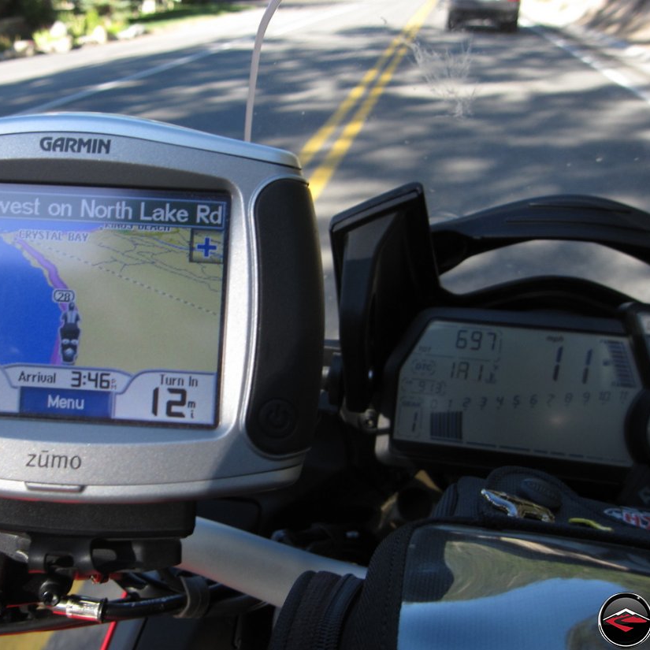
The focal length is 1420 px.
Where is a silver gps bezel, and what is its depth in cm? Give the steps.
Location: (50, 440)
Edge pixels: (42, 499), (102, 117)
Span in pixels = √((102 − 42)² + (499 − 117)²) = 387 px
True span ≈ 9.8 cm
Depth = focal length × true span ÷ span in pixels = 1420 × 9.8 ÷ 387 = 36.0 cm
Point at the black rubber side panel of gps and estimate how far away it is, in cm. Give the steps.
Location: (285, 320)
Edge pixels: (283, 452), (288, 180)
Span in pixels = √((288 − 283)² + (452 − 180)²) = 272 px
True span ≈ 6.8 cm
Depth = focal length × true span ÷ span in pixels = 1420 × 6.8 ÷ 272 = 35.5 cm
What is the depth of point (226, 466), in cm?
35.5
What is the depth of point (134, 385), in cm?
36.6
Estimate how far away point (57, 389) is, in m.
0.368
